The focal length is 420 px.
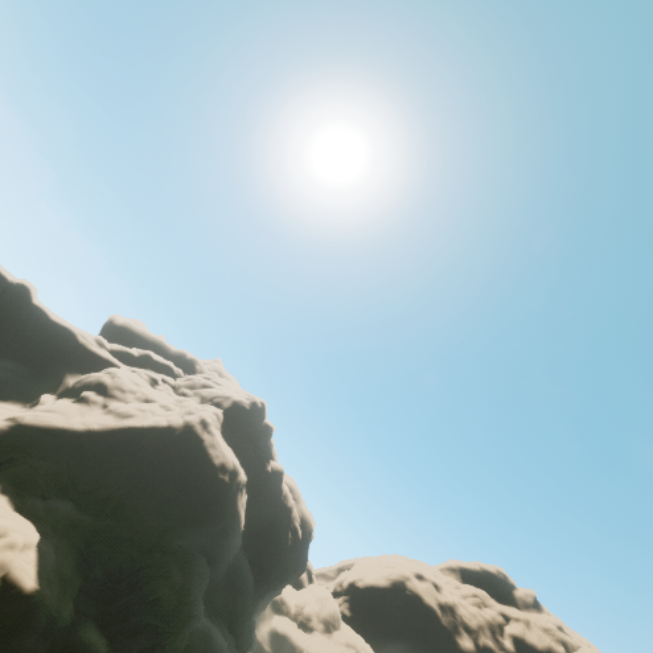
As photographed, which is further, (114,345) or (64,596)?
(114,345)

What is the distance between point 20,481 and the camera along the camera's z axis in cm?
3010

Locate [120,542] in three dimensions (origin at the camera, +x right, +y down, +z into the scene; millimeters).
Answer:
(-17223, 18111, 34212)

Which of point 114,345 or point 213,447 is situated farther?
point 114,345

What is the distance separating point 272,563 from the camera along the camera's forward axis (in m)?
55.8

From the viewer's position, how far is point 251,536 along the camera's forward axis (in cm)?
5653

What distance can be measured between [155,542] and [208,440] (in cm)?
1039

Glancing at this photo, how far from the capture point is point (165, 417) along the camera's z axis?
42.4 meters

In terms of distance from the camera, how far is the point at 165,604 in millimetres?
33065

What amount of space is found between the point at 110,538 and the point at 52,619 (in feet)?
27.5

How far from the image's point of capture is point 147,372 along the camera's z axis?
52611mm

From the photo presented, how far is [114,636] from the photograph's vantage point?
29369 mm

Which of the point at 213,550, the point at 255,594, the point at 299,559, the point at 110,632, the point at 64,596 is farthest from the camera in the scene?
the point at 299,559

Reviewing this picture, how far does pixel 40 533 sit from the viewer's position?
1107 inches

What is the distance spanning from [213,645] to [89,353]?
33.4m

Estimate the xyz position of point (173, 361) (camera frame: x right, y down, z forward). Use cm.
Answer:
(-2380, 573, 6522)

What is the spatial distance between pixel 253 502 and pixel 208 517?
61.0ft

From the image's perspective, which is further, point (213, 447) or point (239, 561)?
point (239, 561)

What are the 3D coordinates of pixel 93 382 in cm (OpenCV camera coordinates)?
(-2404, 597, 4320)

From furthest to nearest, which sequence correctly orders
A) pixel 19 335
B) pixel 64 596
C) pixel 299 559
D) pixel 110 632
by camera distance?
pixel 299 559, pixel 19 335, pixel 110 632, pixel 64 596

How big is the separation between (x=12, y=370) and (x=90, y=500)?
16267mm

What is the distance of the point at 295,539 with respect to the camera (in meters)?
62.0

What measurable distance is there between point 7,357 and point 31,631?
1215 inches
